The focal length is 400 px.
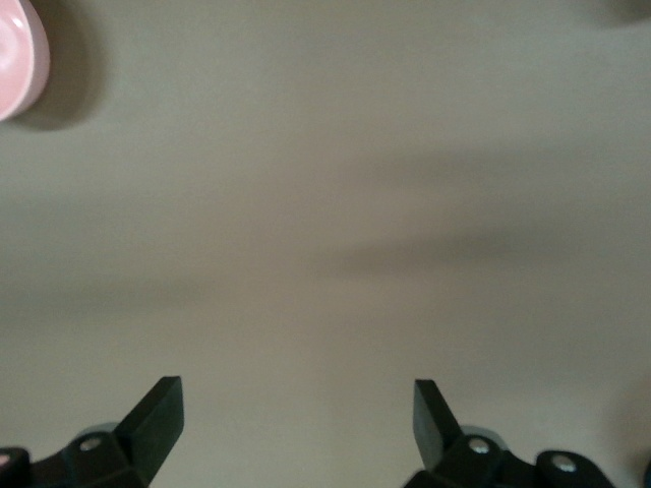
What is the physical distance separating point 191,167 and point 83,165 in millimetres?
105

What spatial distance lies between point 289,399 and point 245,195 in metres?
0.25

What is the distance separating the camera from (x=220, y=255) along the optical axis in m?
0.42

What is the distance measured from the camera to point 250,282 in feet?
1.40

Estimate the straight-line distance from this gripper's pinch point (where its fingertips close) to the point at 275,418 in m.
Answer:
0.36

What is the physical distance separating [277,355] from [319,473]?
0.624 ft

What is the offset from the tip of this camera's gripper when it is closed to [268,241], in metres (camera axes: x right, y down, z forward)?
(-0.052, -0.064, 0.248)

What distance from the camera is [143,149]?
1.246ft

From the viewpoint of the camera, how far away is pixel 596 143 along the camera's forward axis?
0.39 meters

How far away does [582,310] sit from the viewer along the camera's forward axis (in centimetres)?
45.0

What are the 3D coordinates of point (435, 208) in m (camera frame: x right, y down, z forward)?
(0.111, -0.038, 0.405)

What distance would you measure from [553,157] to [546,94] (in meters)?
0.06

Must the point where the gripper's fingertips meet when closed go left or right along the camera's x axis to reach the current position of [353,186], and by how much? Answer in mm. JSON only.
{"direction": "right", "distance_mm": 36}

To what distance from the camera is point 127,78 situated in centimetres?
35.9

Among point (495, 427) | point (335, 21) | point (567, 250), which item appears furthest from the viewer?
point (495, 427)

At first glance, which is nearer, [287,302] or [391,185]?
[391,185]

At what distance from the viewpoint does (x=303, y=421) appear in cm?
48.8

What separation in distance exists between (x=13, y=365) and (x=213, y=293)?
0.834ft

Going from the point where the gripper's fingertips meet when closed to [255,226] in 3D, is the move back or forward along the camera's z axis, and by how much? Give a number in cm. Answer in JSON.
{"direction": "forward", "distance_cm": 24.2}

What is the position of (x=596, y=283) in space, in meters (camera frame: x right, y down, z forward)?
(0.302, 0.042, 0.439)

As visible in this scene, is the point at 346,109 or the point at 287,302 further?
the point at 287,302

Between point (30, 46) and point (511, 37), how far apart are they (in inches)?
16.07

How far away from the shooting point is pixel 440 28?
0.35 m

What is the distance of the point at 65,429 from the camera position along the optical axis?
1.582 ft

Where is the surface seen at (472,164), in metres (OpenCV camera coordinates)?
(0.144, -0.081, 0.392)

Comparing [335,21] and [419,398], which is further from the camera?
[335,21]

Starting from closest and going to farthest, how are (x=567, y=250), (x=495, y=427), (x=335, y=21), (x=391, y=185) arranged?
(x=335, y=21), (x=391, y=185), (x=567, y=250), (x=495, y=427)
